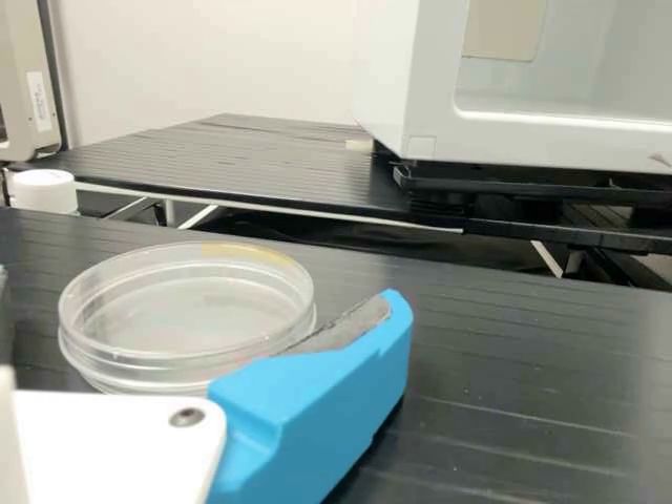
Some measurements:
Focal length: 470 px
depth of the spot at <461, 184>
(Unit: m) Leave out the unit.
0.378
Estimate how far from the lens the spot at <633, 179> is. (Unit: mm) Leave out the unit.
378
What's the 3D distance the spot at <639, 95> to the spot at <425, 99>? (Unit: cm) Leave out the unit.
31.1
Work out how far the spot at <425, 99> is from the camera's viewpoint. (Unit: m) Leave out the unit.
0.351
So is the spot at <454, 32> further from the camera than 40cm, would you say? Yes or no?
No.
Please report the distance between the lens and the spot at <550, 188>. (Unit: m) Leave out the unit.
0.376
